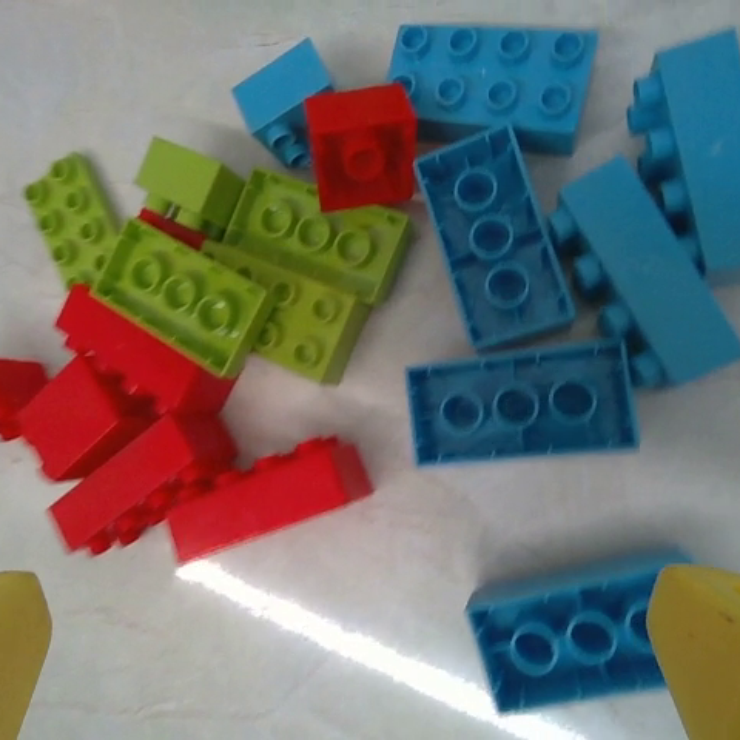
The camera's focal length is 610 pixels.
[request] To get rid of the blue brick seen at (503,265) with a single half-width crop, which side should I cut away, left or right?
a. left
b. right
[reply] b.
[request] To drag the blue brick seen at (503,265) away from the lime brick seen at (352,250), should I pull it leftward in the picture?
a. yes
b. no
[reply] b.
[request] If the lime green lego seen at (68,201) were shoved to the left across the picture, would it head toward the middle or the edge?
a. the middle
b. the edge
[reply] b.
[request] If a sideways scanning beam hits the lime brick seen at (352,250) after the lime green lego seen at (68,201), is it travelling toward the right or left?
a. right
b. left
[reply] a.
